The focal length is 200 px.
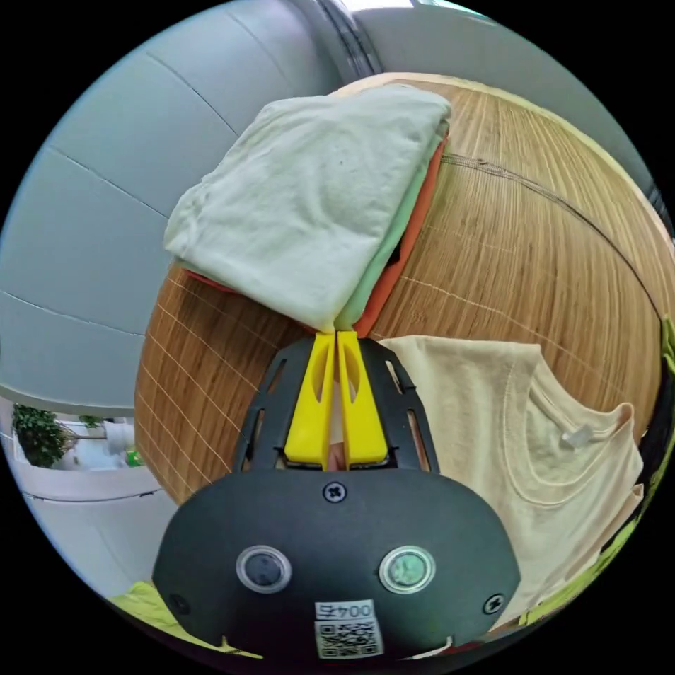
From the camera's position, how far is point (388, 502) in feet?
0.13

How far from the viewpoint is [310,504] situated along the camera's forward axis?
0.04m

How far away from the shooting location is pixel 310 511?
39 mm

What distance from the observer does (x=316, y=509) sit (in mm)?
39

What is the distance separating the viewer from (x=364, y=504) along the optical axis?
40mm

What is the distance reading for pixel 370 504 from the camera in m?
0.04

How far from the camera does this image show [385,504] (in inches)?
1.57

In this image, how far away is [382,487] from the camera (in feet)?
0.14

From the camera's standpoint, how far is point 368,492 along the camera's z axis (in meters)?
0.04
